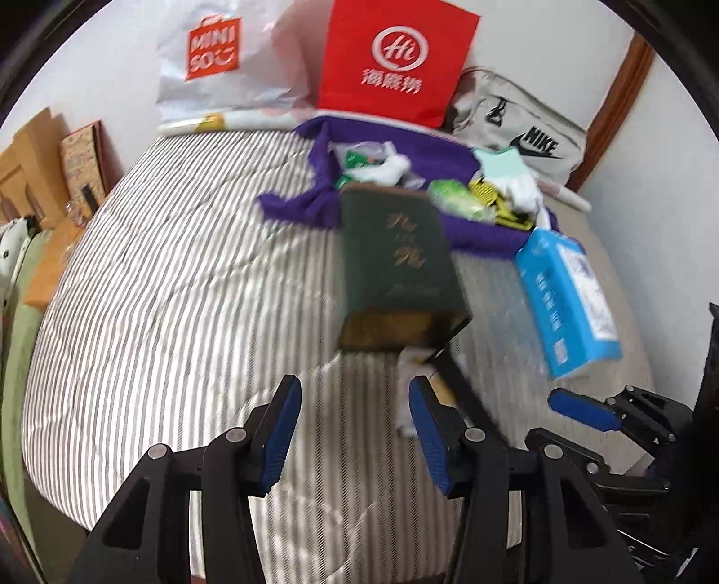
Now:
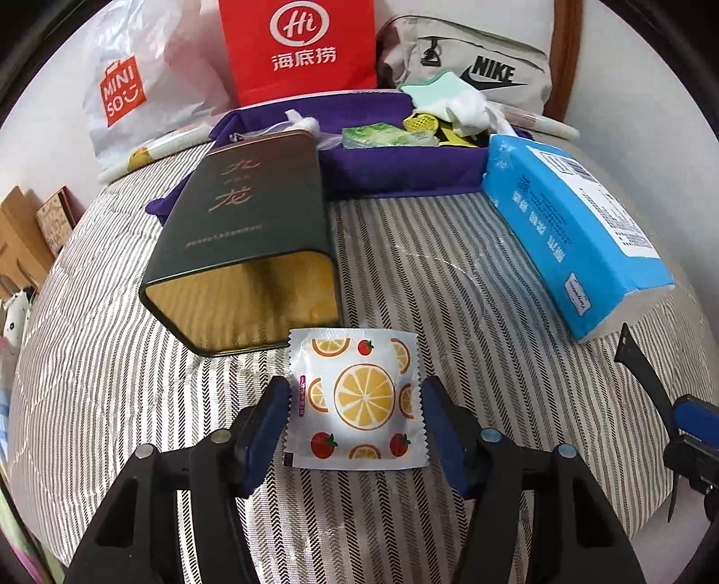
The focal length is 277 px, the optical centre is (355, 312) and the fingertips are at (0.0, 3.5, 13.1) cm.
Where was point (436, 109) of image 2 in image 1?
[499, 183]
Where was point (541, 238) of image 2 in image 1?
[547, 311]
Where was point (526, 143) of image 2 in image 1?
[556, 240]
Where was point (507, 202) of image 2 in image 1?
[530, 277]
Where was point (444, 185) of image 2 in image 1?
[491, 251]
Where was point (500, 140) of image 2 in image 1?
[540, 234]
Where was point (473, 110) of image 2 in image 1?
[526, 197]
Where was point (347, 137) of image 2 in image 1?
[434, 192]
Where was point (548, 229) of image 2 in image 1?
[553, 308]
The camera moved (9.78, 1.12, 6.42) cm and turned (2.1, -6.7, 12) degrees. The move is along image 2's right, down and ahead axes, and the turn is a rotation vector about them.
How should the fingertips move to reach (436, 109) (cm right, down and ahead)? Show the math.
In image 1: (499, 183)
Lens distortion: too large to triangulate
Depth by eye ≈ 20.9 cm
Right of the camera ≈ 8.0 cm
Down from the camera ≈ -20.0 cm
From the fingertips = (right, down, depth) − fingertips = (8.0, -20.0, 20.9) − (0.0, 3.5, 13.1) = (8.0, -23.5, 7.8) cm
Between the fingers? no
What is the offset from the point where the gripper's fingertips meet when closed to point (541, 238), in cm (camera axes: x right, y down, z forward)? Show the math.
In image 1: (547, 311)
Lens distortion: too large to triangulate
Depth by eye ≈ 14.5 cm
Right of the camera ≈ 12.1 cm
Down from the camera ≈ -4.8 cm
From the fingertips = (right, down, depth) − fingertips = (12.1, -4.8, 14.5) − (0.0, 3.5, 13.1) = (12.1, -8.3, 1.4) cm
Between the fingers? no
